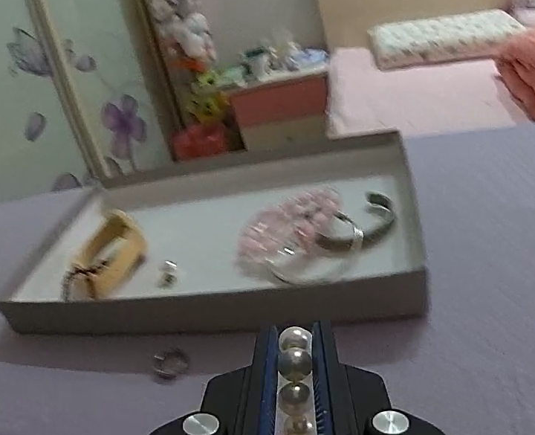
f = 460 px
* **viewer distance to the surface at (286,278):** 0.3 meters
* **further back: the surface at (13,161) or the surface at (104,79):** the surface at (104,79)
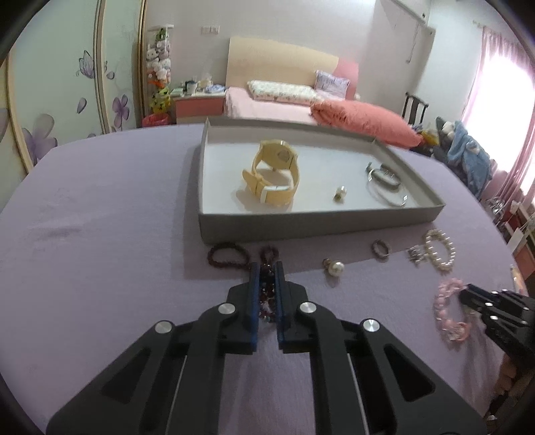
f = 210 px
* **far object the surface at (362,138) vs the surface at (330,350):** the surface at (362,138)
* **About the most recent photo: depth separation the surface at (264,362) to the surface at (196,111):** 1.5 meters
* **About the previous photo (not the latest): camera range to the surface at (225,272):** 0.3 meters
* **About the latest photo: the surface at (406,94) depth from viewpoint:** 1.7 meters
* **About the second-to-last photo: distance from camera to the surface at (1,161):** 1.2 meters
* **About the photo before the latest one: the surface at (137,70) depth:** 2.1 meters
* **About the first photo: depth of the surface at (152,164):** 2.2 meters
